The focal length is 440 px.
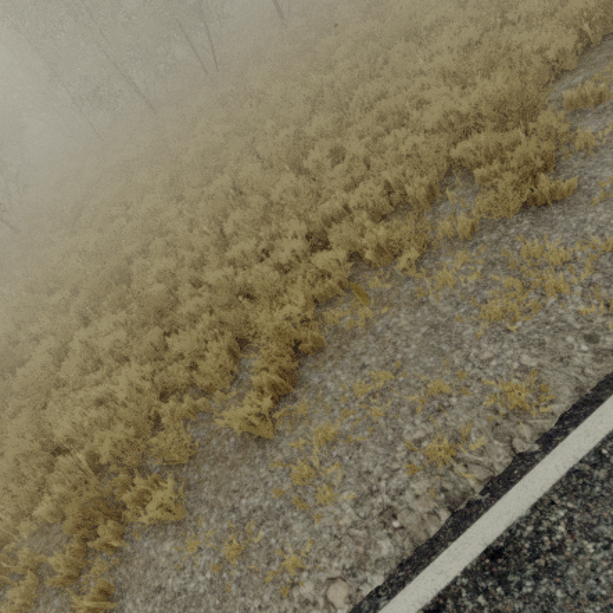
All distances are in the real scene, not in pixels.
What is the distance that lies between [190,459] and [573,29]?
8.61 meters

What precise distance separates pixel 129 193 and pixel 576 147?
37.3ft

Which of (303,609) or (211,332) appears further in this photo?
(211,332)

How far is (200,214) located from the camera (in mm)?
9504

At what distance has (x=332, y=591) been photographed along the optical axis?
130 inches

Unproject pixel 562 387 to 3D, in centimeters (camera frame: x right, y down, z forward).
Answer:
(204, 67, 375)

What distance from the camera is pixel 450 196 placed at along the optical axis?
6.05 m

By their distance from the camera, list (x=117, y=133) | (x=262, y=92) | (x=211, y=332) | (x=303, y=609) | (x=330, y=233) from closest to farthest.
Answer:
(x=303, y=609) → (x=211, y=332) → (x=330, y=233) → (x=262, y=92) → (x=117, y=133)

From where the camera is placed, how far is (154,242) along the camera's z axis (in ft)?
31.4

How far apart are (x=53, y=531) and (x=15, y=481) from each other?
106 cm

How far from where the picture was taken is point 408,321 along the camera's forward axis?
5.03 meters

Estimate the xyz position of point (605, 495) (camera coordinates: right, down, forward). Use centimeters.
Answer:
(191, 124, 297)

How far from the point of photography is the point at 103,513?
15.1 ft

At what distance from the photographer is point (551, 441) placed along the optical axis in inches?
134

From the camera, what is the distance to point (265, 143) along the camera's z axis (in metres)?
10.7

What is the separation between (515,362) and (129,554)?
4269 millimetres

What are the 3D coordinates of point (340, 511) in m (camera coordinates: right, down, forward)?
(0.29, 1.79, 3.77)

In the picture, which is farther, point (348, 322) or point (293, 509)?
point (348, 322)

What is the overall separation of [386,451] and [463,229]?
2.91m

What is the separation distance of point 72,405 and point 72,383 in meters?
0.71

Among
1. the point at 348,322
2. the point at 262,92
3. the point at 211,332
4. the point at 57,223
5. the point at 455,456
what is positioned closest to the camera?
the point at 455,456

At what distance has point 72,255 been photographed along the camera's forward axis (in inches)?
458

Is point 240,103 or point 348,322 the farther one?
point 240,103
